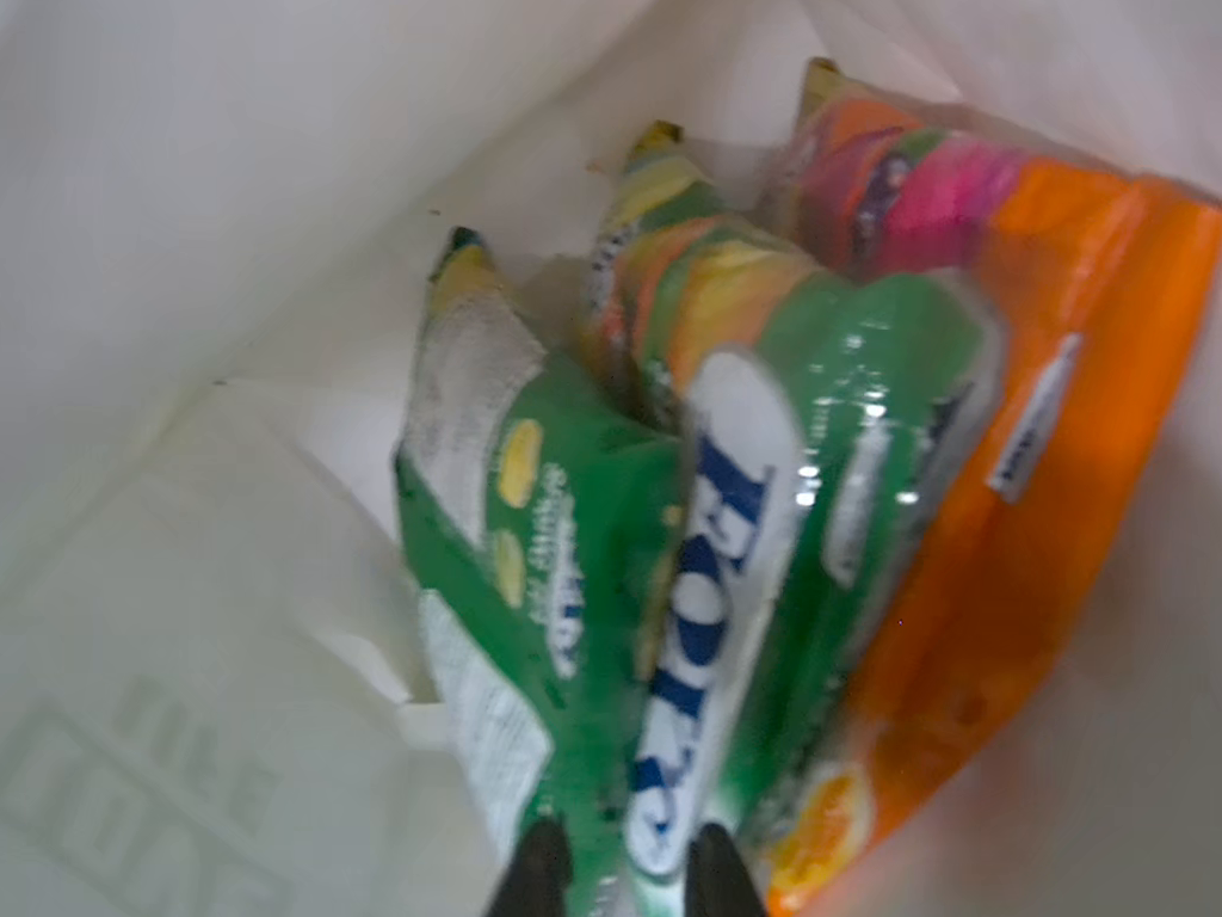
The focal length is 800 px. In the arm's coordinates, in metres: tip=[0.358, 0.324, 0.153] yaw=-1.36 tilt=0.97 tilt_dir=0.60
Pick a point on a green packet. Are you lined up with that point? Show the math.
Green packet: at (536, 482)
Where the gripper would land if lowered straight down: (787, 818)
Gap right in the picture ≈ -0.031 m
Gap up in the picture ≈ 0.054 m
Picture right, in the arm's axes = (cos(yaw), sin(yaw)) = (cos(-1.36), sin(-1.36)) = (0.209, -0.978)
Picture up, in the arm's axes = (-sin(yaw), cos(yaw)) = (0.978, 0.209)
Move = gap right × picture right + gap up × picture up = -0.031 × (0.209, -0.978) + 0.054 × (0.978, 0.209) = (0.046, 0.042) m
Goal = tip + move = (0.358, 0.324) + (0.046, 0.042) = (0.404, 0.366) m
Distance to move = √(0.046² + 0.042²) = 0.062 m
Lined up (within 0.02 m)? 0.062 ≥ 0.02, so no
